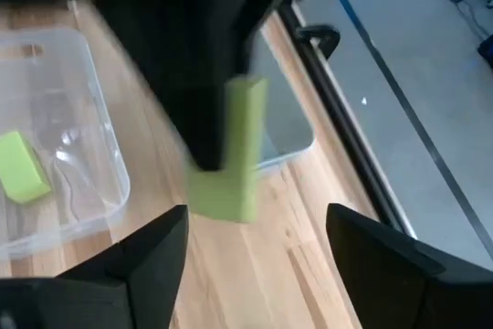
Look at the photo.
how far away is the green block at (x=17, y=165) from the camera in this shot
~10.7 in
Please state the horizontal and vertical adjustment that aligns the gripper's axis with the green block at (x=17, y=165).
8.3 in left, 1.6 in down
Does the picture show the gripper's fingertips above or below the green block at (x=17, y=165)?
below
